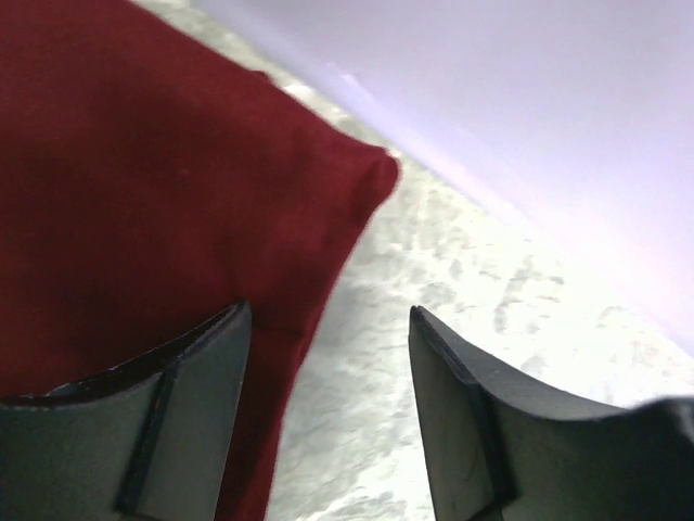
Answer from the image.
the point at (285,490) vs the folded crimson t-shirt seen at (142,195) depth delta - 4.9cm
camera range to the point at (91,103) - 11.8cm
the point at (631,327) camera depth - 35.7cm
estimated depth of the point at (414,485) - 22.5cm
